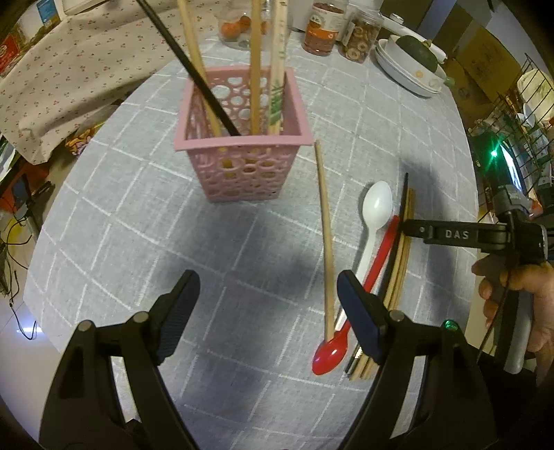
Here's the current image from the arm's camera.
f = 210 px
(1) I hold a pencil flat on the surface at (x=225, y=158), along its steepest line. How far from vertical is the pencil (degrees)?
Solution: 4
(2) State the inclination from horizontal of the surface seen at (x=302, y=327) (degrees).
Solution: 0
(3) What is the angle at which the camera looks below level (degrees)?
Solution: 73
